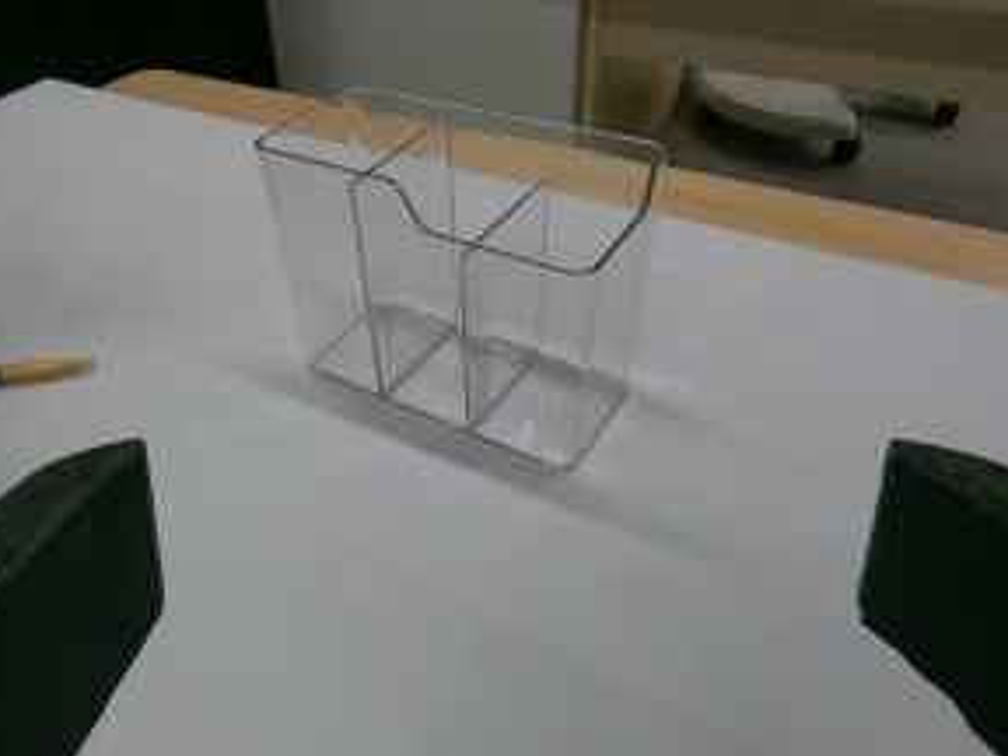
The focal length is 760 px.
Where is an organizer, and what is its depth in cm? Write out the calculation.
Position in the image: (463, 215)
Opposite edges: (414, 411), (472, 109)
Apparent size = sqrt((472 - 414)^2 + (411 - 109)^2) = 308 px
Actual size: about 11.4 cm
Depth = focal length * actual size / apparent size = 760 * 11.4 / 308 = 28.1 cm
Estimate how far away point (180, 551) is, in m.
0.260
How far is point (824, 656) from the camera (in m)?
0.218
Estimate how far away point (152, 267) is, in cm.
39.7
